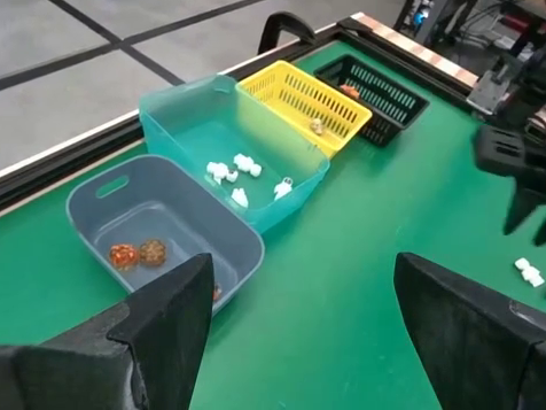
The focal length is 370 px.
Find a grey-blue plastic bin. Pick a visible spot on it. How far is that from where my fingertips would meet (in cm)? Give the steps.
Where the fingertips would meet: pixel (305, 272), depth ≈ 11.0 cm
Grey-blue plastic bin: pixel (141, 202), depth ≈ 37.1 cm
Forward = object depth - fingertip depth = 37.1 - 11.0 = 26.1 cm
Right of the fingertips ≈ -13.9 cm
Down from the fingertips ≈ -2.3 cm
Total distance = sqrt(forward^2 + right^2 + down^2) = sqrt(26.1^2 + (-13.9)^2 + (-2.3)^2) = 29.7 cm
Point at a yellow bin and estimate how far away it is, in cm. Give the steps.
Pixel: (298, 98)
Edges: (267, 68), (352, 136)
Span in pixels = sqrt((352 - 267)^2 + (136 - 68)^2) = 109 px
Actual span ≈ 15.4 cm
Distance = focal length * actual span / span in pixels = 370 * 15.4 / 109 = 52.3 cm
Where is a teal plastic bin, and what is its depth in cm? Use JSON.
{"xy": [207, 123], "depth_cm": 48.4}
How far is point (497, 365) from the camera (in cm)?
6.5
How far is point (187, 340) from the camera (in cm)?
8.3
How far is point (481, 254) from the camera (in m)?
0.468
